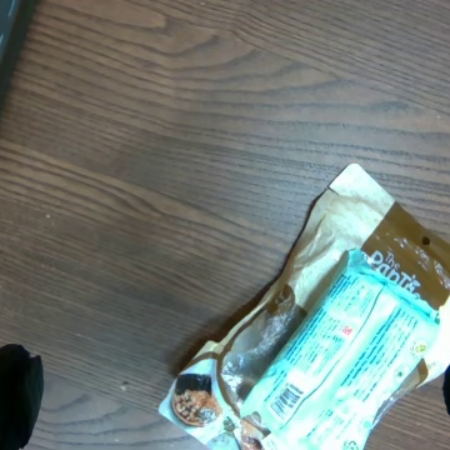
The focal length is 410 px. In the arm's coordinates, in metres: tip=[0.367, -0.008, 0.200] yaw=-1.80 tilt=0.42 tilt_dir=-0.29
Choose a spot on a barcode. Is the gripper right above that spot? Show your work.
Barcode: at (286, 400)
Going straight down, the gripper lands at: (219, 261)
Error right in the image ≈ 0.043 m
Error up in the image ≈ -0.082 m
Image right, in the arm's axes = (cos(yaw), sin(yaw)) = (cos(-1.80), sin(-1.80)) = (-0.227, -0.974)
Image up, in the arm's axes = (-sin(yaw), cos(yaw)) = (0.974, -0.227)
Move = error right × image right + error up × image up = 0.043 × (-0.227, -0.974) + (-0.082) × (0.974, -0.227) = (-0.090, -0.023) m
New position = tip + move = (0.367, -0.008) + (-0.090, -0.023) = (0.277, -0.031) m
Distance to move = √((-0.090)² + (-0.023)²) = 0.093 m
Lined up (within 0.02 m)? 0.093 ≥ 0.02, so no
